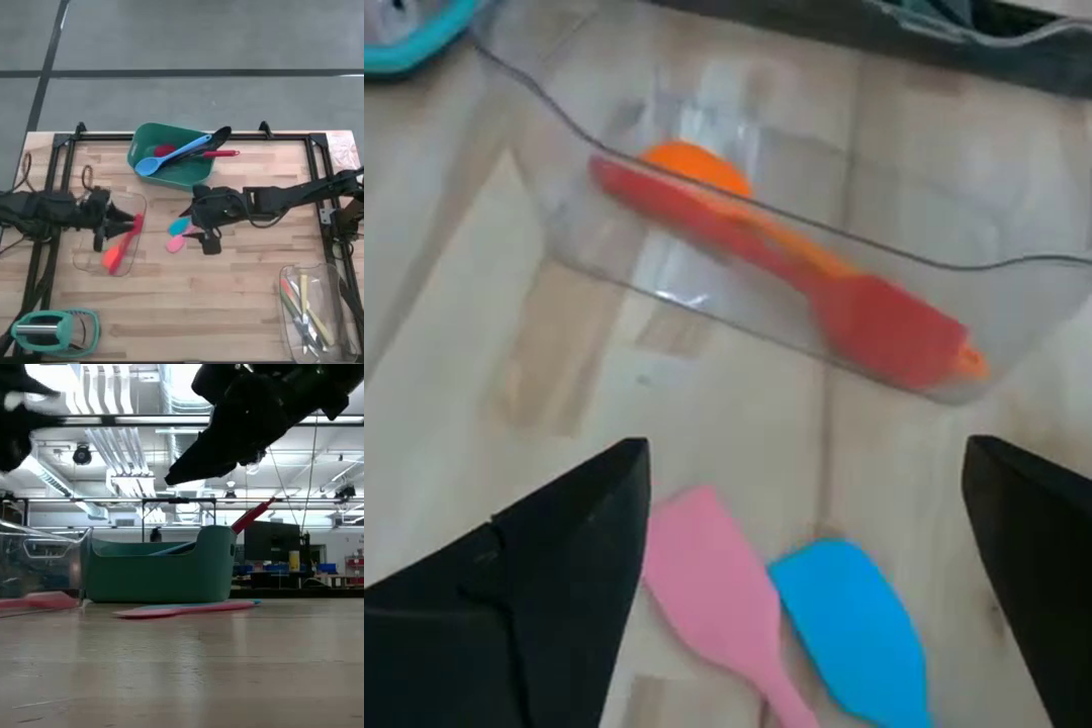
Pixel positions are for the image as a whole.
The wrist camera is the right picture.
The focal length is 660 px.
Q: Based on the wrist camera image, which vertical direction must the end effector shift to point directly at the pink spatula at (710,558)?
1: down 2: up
1
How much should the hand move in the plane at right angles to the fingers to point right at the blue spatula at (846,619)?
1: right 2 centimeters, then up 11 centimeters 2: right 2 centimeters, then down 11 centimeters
2
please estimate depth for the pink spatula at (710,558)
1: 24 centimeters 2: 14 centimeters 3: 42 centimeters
1
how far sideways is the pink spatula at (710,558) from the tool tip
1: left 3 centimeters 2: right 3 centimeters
1
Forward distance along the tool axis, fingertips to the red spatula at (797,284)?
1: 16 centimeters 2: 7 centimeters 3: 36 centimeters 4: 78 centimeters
1
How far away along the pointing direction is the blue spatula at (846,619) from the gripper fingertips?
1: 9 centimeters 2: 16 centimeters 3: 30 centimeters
1
